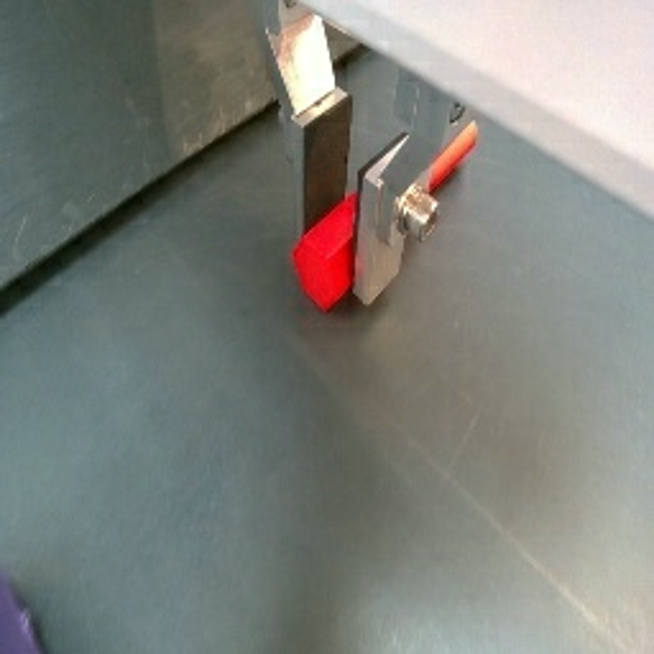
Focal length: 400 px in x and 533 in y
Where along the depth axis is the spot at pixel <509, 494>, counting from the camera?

Approximately 11.8 centimeters.

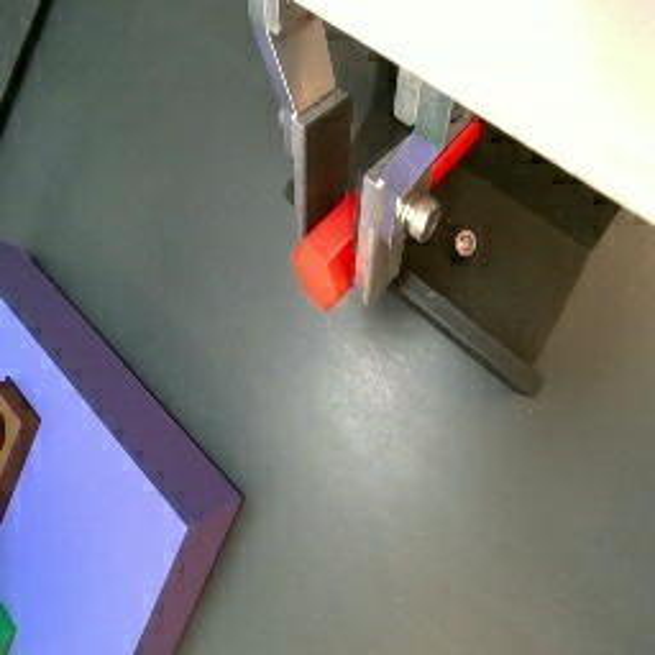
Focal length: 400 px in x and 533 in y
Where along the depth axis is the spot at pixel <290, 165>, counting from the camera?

Approximately 23.5 centimeters.

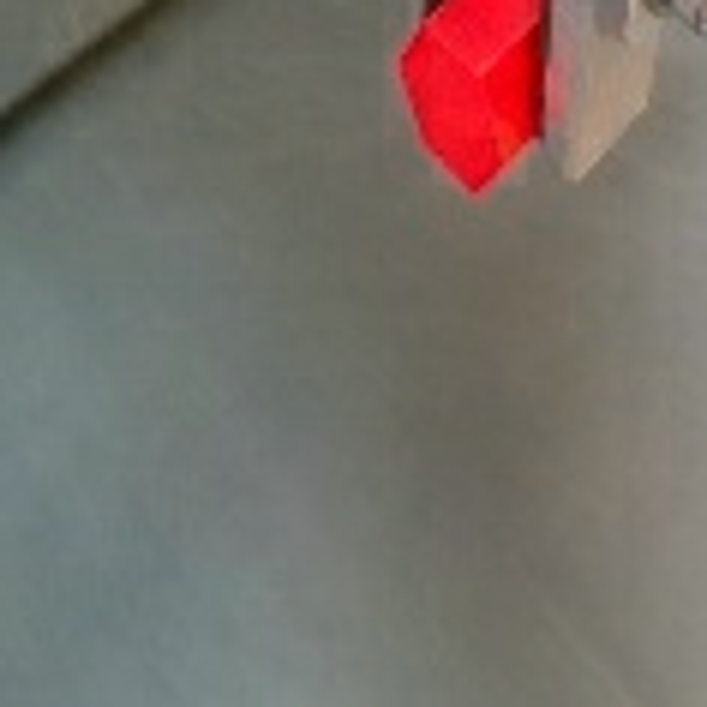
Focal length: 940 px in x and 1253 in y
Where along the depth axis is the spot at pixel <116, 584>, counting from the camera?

Approximately 19.3 centimeters.

